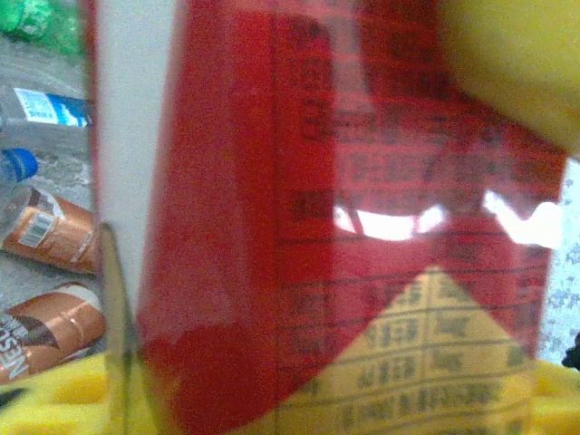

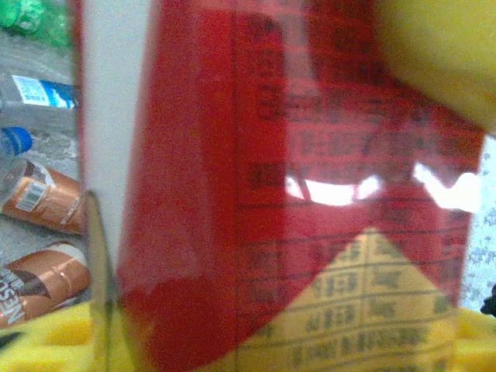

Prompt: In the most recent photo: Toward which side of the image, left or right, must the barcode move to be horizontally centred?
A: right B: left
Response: A

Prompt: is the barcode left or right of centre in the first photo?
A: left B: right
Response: A

